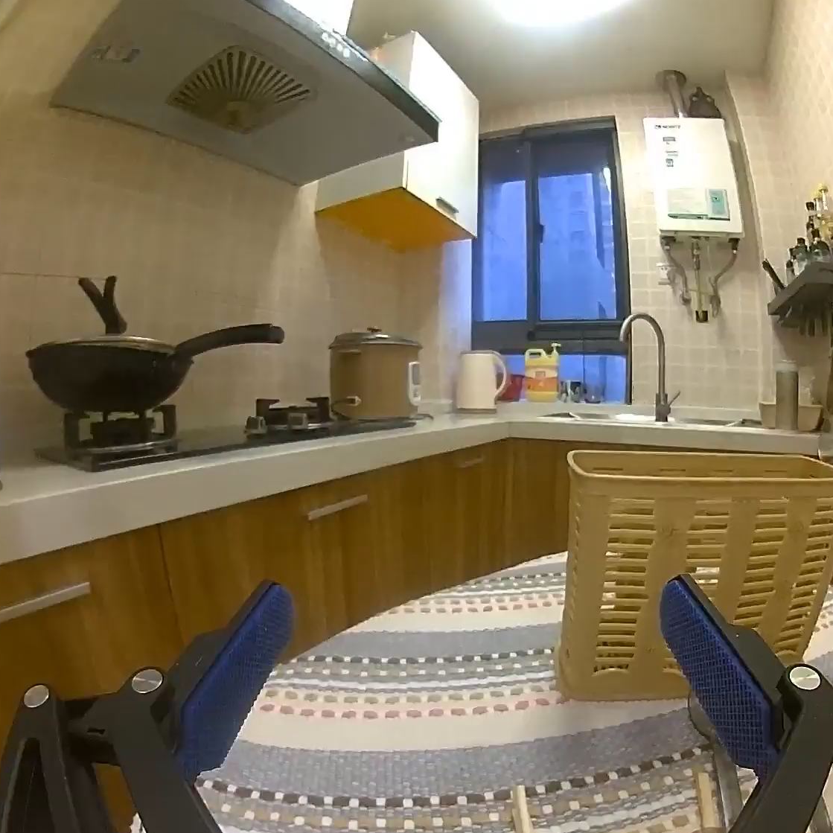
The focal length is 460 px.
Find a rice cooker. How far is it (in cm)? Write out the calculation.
Pixel: (374, 373)
Opposite edges: (329, 376), (419, 374)
Apparent span = sqrt((419 - 329)**2 + (376 - 374)**2) = 90 px
True span ~ 25.3 cm
Depth = focal length * true span / apparent span = 460 * 25.3 / 90 = 129.3 cm
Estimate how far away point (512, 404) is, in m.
1.91
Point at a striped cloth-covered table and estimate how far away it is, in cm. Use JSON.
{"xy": [403, 708], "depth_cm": 25.2}
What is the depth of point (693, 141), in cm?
134.7
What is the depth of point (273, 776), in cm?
18.1
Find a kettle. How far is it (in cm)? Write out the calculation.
Pixel: (479, 380)
Opposite edges: (457, 380), (505, 382)
Apparent span = sqrt((505 - 457)**2 + (382 - 380)**2) = 48 px
True span ~ 18.6 cm
Depth = focal length * true span / apparent span = 460 * 18.6 / 48 = 178.2 cm
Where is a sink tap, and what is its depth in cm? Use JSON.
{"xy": [662, 379], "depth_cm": 152.6}
